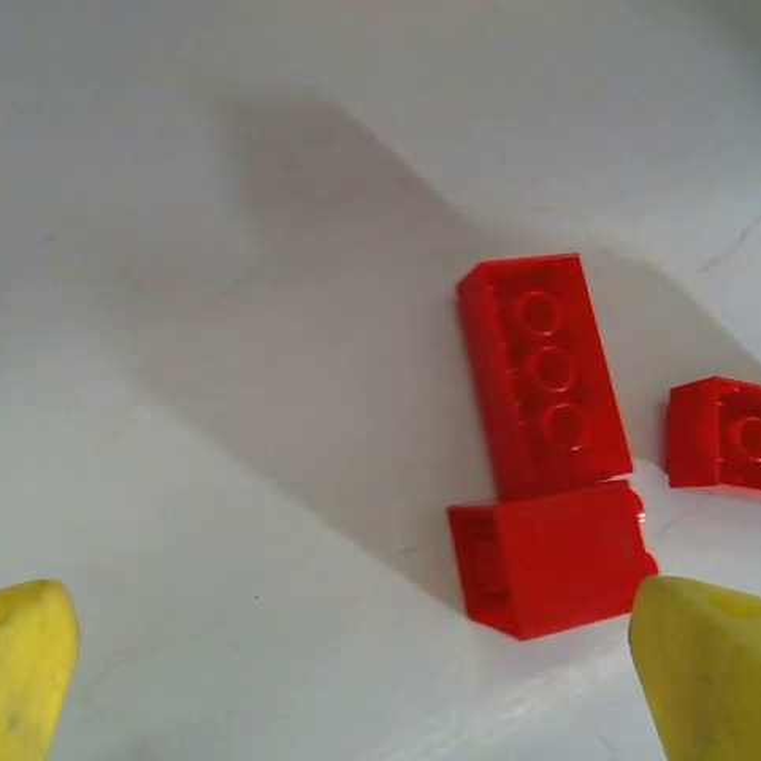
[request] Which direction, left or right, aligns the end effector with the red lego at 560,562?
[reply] right
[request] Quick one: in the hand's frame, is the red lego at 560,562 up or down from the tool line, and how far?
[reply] 0.031 meters down
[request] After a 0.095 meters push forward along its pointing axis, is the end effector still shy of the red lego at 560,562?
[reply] no
